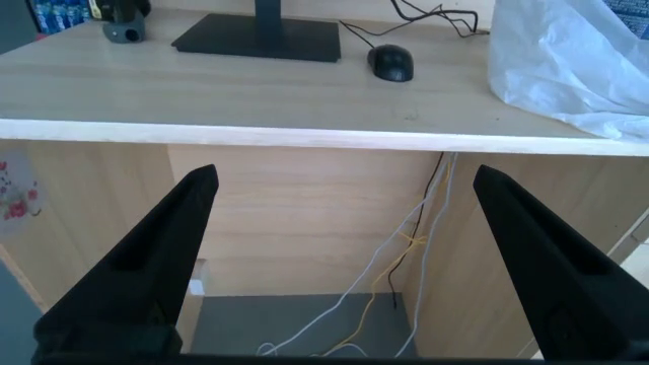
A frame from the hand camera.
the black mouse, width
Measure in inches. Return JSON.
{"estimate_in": 2.1}
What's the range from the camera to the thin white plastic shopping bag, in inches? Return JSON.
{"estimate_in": 12.5}
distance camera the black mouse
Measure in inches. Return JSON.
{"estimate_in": 15.9}
